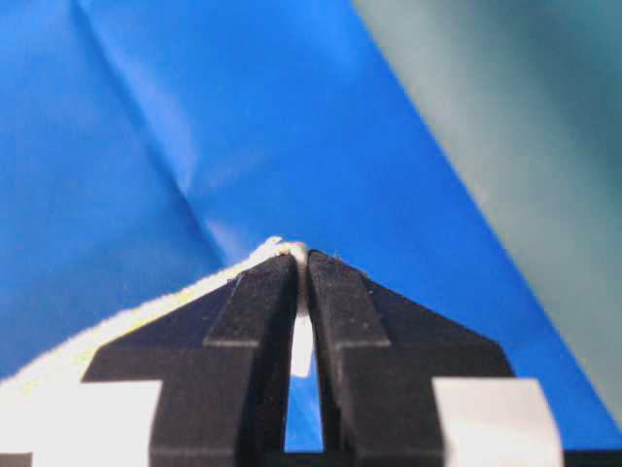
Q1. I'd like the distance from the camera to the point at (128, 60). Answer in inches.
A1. 13 in

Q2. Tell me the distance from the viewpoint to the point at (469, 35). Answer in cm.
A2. 32 cm

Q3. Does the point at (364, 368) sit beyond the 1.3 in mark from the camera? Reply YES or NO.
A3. YES

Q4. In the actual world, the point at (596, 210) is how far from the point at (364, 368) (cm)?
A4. 26 cm

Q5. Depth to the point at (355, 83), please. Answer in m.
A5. 0.33 m

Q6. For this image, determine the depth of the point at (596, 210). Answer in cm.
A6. 31 cm

